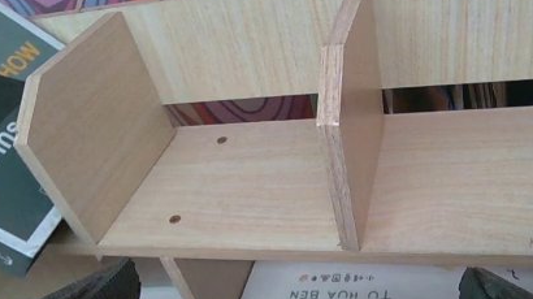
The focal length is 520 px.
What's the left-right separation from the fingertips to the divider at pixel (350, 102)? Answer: Right 2.4 cm.
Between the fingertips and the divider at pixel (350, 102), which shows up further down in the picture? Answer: The fingertips.
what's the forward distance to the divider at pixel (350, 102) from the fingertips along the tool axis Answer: 13.6 cm.
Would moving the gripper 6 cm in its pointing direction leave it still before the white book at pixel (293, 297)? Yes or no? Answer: Yes.
